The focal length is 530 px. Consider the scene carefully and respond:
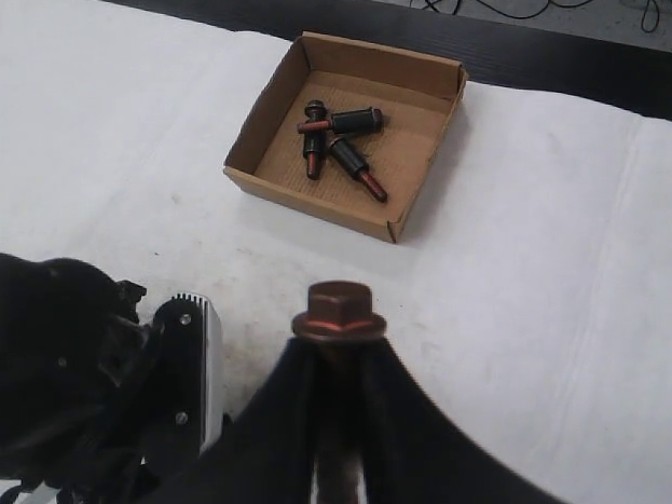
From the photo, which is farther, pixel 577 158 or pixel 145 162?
pixel 145 162

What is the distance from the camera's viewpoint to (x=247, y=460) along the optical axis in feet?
0.24

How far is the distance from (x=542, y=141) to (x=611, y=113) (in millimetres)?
58

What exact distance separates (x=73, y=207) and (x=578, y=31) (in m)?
1.25

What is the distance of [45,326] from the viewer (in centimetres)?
21.6

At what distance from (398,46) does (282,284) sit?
25.3cm

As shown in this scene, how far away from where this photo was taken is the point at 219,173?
48.4 centimetres

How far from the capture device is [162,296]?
0.45 m

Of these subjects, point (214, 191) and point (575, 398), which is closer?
point (575, 398)

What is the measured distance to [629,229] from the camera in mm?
385

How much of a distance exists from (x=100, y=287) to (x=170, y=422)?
6.9cm

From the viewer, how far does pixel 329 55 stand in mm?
480

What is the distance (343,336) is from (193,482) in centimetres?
4.6

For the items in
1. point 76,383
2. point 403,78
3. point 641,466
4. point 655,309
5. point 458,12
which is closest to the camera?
point 76,383

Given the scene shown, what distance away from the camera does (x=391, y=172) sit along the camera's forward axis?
44.4 cm

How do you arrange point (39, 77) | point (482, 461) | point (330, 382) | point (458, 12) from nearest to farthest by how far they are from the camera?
point (482, 461) < point (330, 382) < point (39, 77) < point (458, 12)

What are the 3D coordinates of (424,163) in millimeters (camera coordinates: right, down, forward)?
(74, -74, 440)

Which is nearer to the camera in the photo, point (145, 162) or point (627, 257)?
point (627, 257)

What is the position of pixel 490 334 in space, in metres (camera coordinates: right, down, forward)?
(0.110, 0.058, 0.380)

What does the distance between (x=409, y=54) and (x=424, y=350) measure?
243 mm

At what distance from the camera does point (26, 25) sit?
2.058ft

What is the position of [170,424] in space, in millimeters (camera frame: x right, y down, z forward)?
(-74, 77, 242)

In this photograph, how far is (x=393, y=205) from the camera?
43.2cm
